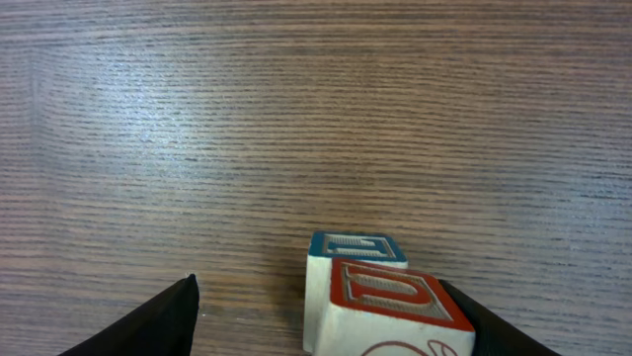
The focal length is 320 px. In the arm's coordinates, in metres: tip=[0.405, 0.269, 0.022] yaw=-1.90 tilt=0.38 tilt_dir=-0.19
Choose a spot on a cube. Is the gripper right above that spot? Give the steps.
Cube: at (393, 315)
Where the gripper would land: (312, 294)
Offset right in the image: about 0.018 m
Offset up in the image: about 0.009 m (measured in the arm's xy plane; from this camera angle, the point appears below the landing spot)
Image right, in the arm's axes = (cos(yaw), sin(yaw)) = (cos(-1.90), sin(-1.90)) = (-0.323, -0.946)
Image up, in the arm's axes = (-sin(yaw), cos(yaw)) = (0.946, -0.323)
Move = offset right * image right + offset up * image up = 0.018 * (-0.323, -0.946) + 0.009 * (0.946, -0.323) = (0.003, -0.020) m
New position = tip + move = (0.405, 0.269) + (0.003, -0.020) = (0.408, 0.249) m
Distance to move = sqrt(0.003^2 + (-0.020)^2) = 0.02022 m
Lined up (within 0.02 m)? 0.02022 >= 0.02, so no
